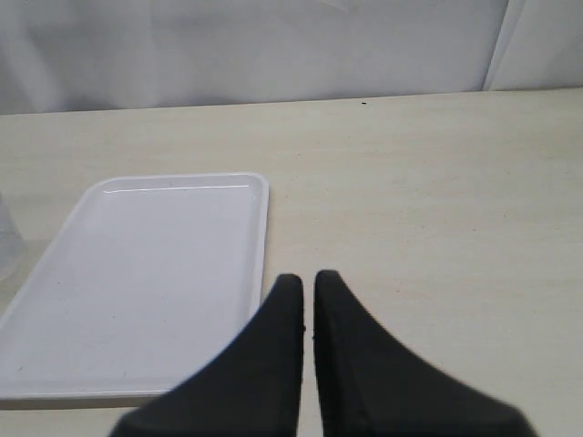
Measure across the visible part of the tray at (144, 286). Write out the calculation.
Actual size ≈ 20.1 cm
Edge pixels: (21, 288), (260, 284)
Size in the image = sqrt((260 - 21)^2 + (288 - 284)^2) = 239 px
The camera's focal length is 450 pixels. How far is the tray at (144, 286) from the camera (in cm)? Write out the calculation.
Distance = focal length * actual size / size in the image = 450 * 20.1 / 239 = 37.8 cm
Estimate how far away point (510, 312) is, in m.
0.342
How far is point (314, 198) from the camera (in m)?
0.477
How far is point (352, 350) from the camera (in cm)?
7.6
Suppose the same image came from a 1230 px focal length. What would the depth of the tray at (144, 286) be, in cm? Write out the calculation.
Distance = focal length * actual size / size in the image = 1230 * 20.1 / 239 = 103.4 cm
